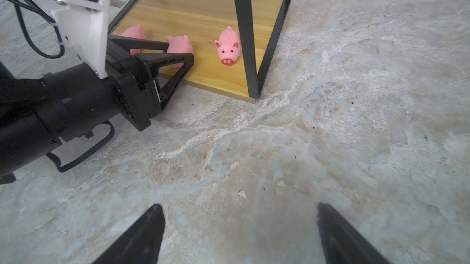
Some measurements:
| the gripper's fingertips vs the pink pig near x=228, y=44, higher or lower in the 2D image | lower |
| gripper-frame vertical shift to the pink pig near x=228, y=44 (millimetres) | up by 41 |
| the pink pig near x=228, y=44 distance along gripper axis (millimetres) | 196 |
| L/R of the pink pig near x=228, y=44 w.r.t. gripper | left |
